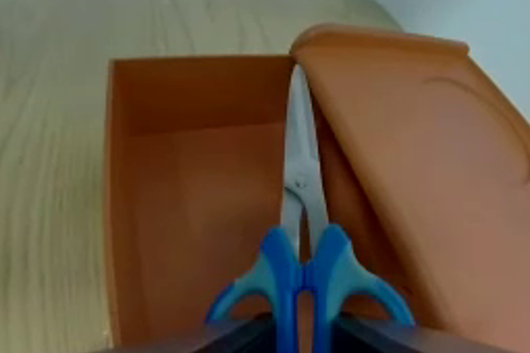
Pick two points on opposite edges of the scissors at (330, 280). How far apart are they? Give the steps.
Actual size ≈ 5.5 cm
Edge pixels: (259, 255), (408, 307)
Size in pixels = sqrt((408 - 259)^2 + (307 - 255)^2) = 158 px
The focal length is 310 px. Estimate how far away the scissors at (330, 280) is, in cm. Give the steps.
Distance from the camera = focal length * actual size / size in pixels = 310 * 5.5 / 158 = 10.8 cm
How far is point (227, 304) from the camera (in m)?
0.11
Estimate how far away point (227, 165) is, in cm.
17.9
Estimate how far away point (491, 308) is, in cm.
10.4
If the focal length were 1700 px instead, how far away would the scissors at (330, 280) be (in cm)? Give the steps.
Distance from the camera = focal length * actual size / size in pixels = 1700 * 5.5 / 158 = 59.2 cm
